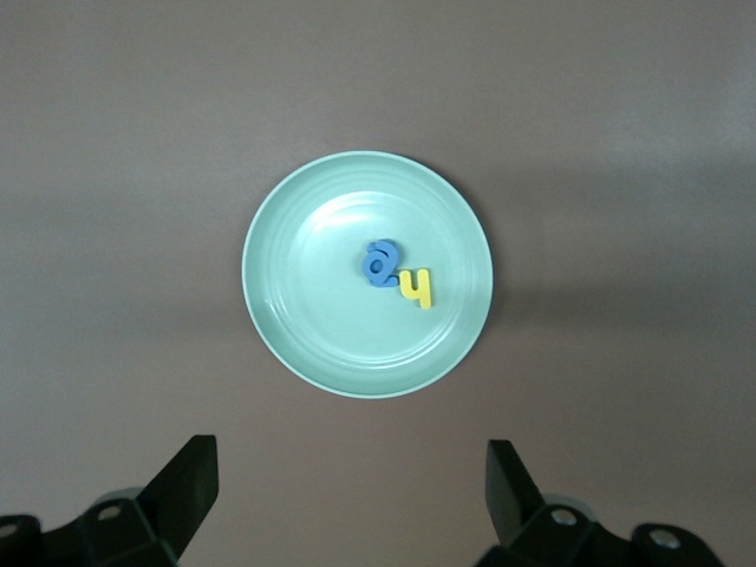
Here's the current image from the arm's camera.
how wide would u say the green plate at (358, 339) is around 19.8 centimeters
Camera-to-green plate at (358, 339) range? around 39.2 centimeters
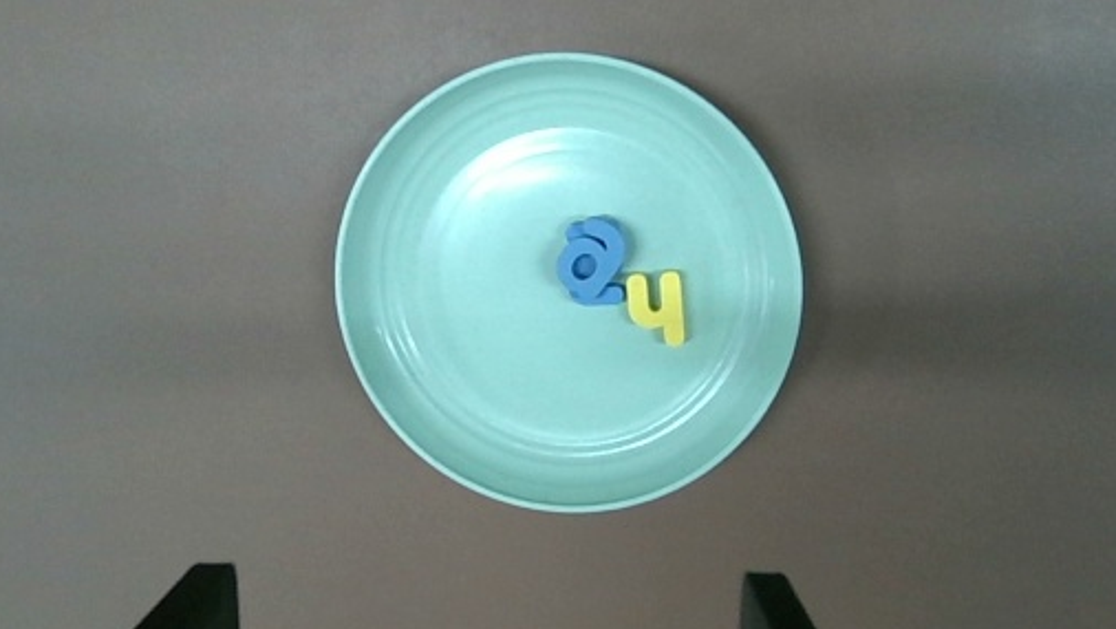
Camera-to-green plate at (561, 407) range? around 39.2 centimeters
